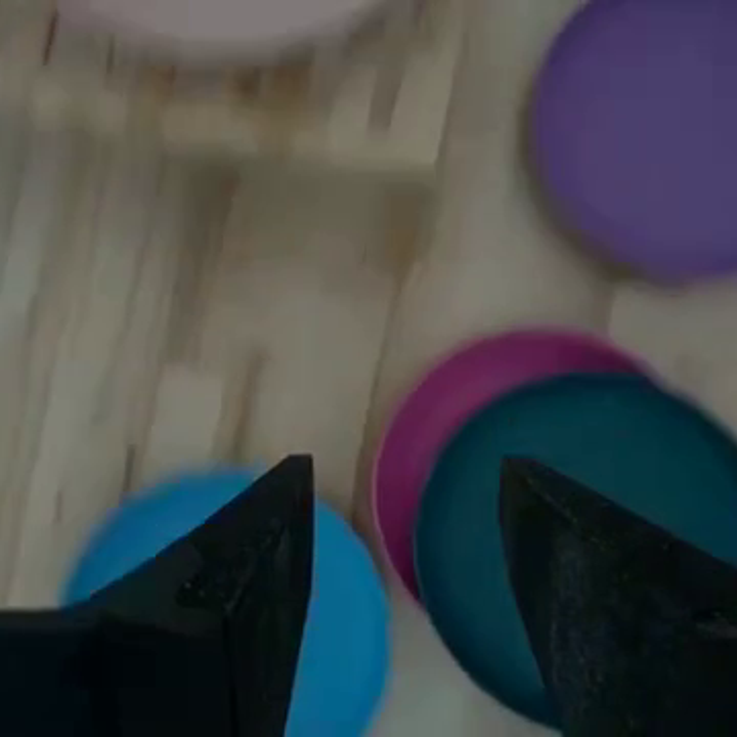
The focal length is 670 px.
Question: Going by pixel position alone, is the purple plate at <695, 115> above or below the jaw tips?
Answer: Above

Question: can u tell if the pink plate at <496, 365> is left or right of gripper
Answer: Right

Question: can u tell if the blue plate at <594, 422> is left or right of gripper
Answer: Right

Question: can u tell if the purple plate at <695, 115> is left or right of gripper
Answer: Right

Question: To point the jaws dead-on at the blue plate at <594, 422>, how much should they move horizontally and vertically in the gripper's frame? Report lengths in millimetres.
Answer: 130 mm to the right, 105 mm down

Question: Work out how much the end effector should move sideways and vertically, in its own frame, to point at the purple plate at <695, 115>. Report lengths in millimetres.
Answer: 203 mm to the right, 68 mm up

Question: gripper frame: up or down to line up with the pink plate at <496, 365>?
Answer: Down

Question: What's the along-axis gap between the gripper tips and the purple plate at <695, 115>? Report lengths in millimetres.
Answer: Approximately 353 mm

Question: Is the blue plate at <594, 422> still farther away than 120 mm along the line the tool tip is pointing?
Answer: Yep

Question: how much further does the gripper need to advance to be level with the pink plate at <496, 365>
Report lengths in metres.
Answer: Approximately 0.290 m

